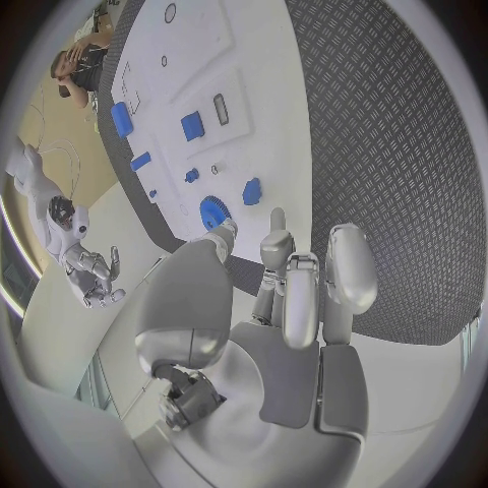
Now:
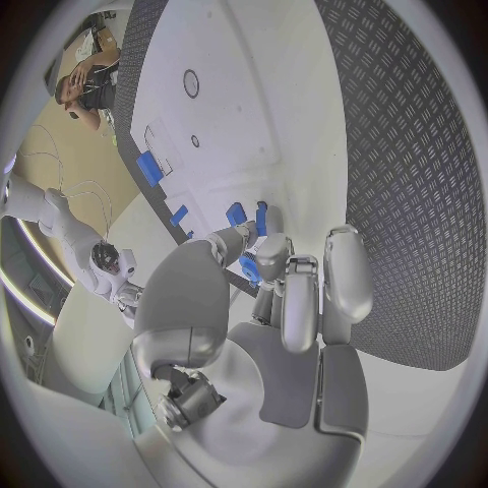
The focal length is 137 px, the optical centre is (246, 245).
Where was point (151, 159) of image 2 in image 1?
[124, 108]
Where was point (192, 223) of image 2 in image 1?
[155, 175]
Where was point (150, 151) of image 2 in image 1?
[124, 101]
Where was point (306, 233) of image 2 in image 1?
[270, 127]
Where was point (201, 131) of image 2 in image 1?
[172, 49]
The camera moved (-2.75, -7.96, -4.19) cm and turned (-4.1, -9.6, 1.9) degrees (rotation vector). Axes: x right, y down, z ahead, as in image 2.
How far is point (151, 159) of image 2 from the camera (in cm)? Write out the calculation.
Match in image 1: (124, 108)
Lens distortion: too large to triangulate
Depth ≈ 22.4 cm
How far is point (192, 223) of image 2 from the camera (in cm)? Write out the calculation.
Match in image 1: (155, 175)
Lens distortion: too large to triangulate
Depth ≈ 28.1 cm
